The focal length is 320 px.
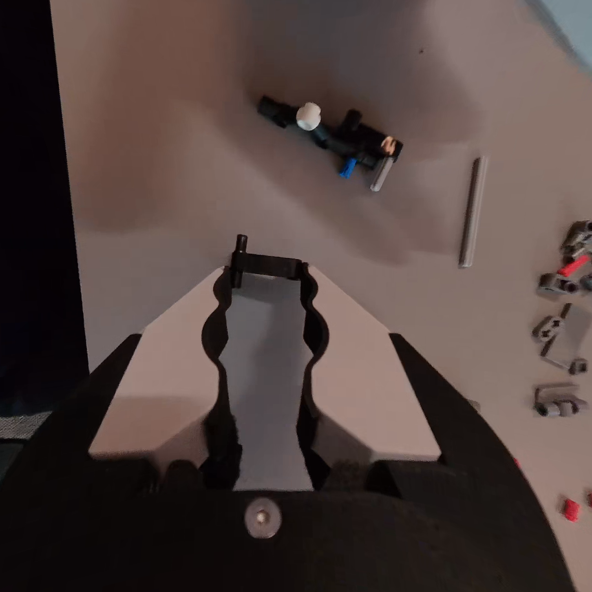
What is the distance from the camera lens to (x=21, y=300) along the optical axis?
213 millimetres

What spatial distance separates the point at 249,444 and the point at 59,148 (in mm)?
245

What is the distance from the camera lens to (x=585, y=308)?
0.626 ft

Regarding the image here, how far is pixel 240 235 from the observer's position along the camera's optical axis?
14.7cm

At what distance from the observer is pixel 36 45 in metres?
0.22

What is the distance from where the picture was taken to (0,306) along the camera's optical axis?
7.86 inches

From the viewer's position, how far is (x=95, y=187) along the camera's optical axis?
141 millimetres

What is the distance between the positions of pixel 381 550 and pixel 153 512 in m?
0.04

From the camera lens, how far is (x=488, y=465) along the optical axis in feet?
0.21

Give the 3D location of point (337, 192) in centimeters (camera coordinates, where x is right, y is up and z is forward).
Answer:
(1.8, 5.2, 16.3)

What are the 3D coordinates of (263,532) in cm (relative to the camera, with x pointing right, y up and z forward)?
(-0.6, -3.9, 5.1)

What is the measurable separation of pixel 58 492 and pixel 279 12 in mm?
199

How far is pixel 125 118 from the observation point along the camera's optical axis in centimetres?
14.2

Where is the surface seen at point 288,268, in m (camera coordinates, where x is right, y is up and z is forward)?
(-0.005, 0.012, 0.137)

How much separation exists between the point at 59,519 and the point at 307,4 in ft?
0.69

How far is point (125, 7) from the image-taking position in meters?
0.14
